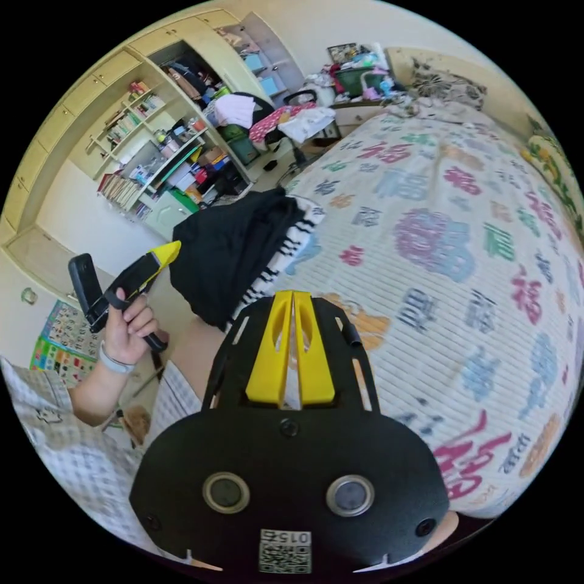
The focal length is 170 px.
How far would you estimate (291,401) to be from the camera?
282 mm

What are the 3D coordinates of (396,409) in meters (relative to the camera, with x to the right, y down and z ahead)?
(0.174, 0.188, 0.210)

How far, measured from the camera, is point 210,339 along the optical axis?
40.7cm

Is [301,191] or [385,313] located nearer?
[385,313]

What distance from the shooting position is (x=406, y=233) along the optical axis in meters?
0.321

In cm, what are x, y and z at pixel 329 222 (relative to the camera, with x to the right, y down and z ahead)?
(10.6, -19.5, 42.8)

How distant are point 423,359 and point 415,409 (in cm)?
8.5

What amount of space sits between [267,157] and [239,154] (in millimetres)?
449

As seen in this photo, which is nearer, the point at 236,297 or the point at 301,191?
the point at 236,297

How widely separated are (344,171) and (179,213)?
194.4 centimetres

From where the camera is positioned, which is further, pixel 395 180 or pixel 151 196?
pixel 151 196

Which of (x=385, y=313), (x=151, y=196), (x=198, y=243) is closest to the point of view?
(x=385, y=313)

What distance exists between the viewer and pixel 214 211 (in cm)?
38.7

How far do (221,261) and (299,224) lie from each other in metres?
0.209

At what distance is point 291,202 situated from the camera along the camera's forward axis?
37.6 cm

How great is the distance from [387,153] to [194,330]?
93.2 centimetres

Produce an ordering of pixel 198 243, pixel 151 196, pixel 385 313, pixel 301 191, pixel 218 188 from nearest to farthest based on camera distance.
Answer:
pixel 385 313, pixel 198 243, pixel 301 191, pixel 151 196, pixel 218 188

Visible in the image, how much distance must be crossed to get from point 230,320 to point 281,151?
2674mm

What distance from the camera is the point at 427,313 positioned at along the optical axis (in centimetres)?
24.8

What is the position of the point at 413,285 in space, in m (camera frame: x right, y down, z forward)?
(0.238, -0.018, 0.277)

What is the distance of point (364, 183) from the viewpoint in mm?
435

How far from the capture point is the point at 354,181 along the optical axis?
18.05 inches

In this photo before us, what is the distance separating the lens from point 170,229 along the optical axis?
164.4 centimetres
